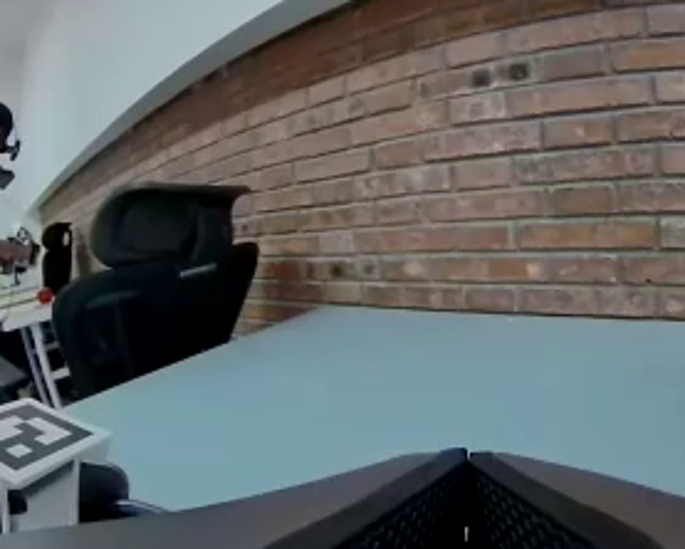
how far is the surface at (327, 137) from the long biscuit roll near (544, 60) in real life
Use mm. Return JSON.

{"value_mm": null}

